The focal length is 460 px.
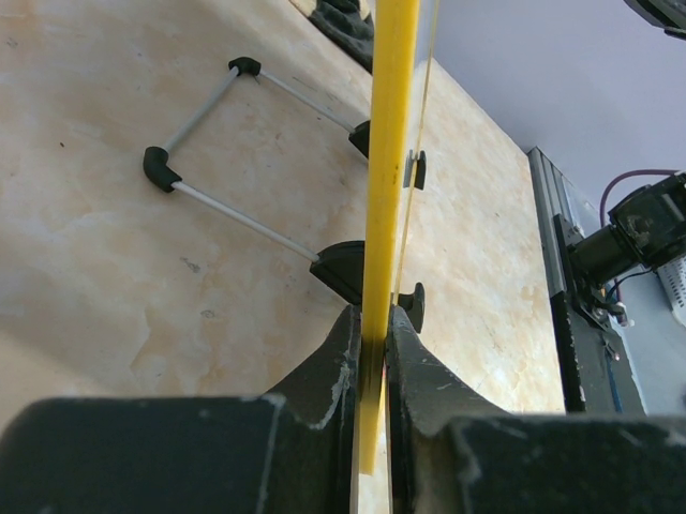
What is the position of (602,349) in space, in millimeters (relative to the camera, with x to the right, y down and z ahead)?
(287, 103, 492)

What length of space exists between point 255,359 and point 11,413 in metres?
0.093

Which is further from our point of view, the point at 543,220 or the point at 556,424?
the point at 543,220

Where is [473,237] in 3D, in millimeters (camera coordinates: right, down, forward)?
(127, -19, 443)

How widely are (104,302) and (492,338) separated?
0.279m

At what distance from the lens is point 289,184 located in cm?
30.8

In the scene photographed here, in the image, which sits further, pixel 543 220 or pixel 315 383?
pixel 543 220

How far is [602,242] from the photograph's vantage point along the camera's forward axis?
0.545 metres

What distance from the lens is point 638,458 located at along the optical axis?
1.32 inches

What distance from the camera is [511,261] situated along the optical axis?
1.561 ft

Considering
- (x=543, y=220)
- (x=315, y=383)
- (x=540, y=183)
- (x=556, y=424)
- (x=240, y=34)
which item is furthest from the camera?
(x=540, y=183)

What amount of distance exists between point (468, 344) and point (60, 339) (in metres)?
0.257

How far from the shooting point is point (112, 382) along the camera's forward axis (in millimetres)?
177

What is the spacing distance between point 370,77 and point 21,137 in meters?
0.359

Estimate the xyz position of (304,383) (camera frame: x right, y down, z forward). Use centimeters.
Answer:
(-0.7, 2.4, 8.9)

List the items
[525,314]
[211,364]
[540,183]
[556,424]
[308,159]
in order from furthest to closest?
[540,183], [525,314], [308,159], [211,364], [556,424]

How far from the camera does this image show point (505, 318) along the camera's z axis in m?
0.396

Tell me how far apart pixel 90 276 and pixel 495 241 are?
15.21 inches

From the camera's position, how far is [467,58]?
0.755 metres

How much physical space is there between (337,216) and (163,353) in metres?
0.159

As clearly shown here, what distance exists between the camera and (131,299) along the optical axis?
19.9 cm

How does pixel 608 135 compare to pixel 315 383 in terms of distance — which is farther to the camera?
pixel 608 135

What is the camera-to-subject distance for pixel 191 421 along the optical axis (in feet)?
0.123
